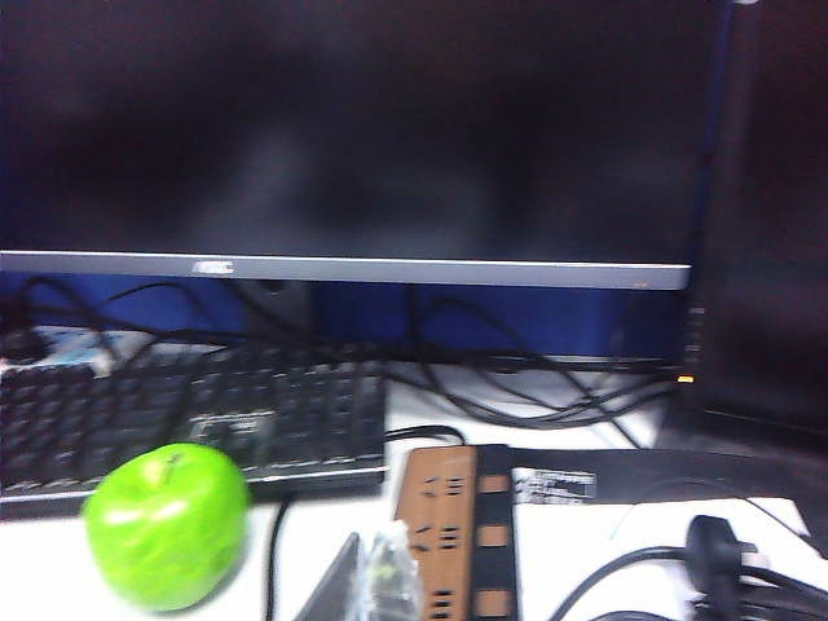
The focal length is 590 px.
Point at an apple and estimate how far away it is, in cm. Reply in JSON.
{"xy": [164, 518], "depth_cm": 28.7}
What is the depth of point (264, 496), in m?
0.39
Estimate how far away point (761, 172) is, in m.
0.34
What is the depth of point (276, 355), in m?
0.47
